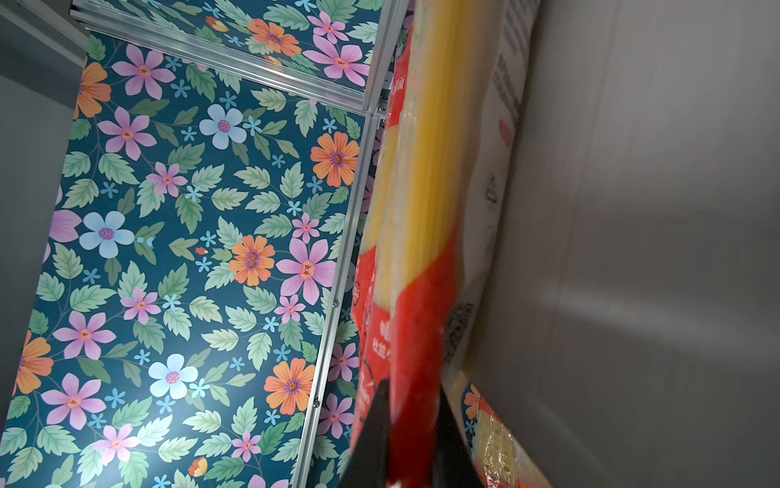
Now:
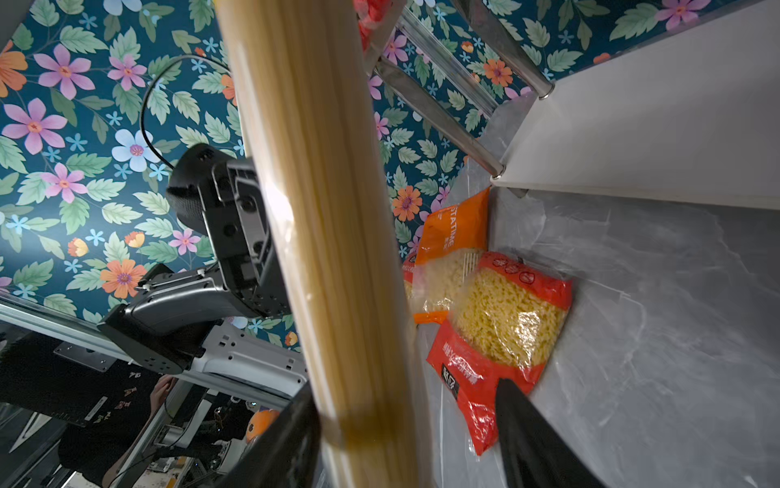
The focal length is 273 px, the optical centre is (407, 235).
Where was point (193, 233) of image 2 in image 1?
[251, 434]
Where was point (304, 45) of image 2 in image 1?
moved
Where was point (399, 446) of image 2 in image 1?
moved
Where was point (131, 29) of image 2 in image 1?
[132, 264]
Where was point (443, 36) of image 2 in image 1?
hidden
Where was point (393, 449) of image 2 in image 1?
moved
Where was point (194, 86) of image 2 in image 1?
[206, 286]
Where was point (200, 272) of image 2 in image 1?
out of view
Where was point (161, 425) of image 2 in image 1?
out of view
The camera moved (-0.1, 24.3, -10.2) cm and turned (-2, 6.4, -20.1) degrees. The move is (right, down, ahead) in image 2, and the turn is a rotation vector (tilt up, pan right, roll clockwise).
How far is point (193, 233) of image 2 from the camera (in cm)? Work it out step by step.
In image 1: (251, 434)
Lens distortion: small, but non-square pixels can throw off triangulation
Depth by eye ≈ 66.5 cm
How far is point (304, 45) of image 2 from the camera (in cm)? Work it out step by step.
In image 1: it moved, so can't triangulate
Depth by eye ≈ 5.7 cm
